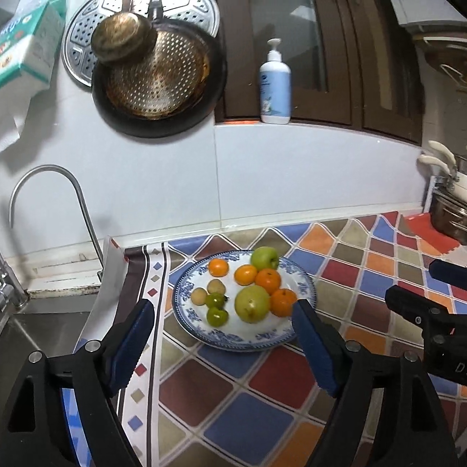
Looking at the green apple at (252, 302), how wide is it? 4.5cm
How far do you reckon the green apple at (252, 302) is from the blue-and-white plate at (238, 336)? 4.8cm
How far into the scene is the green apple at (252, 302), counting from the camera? 26.8cm
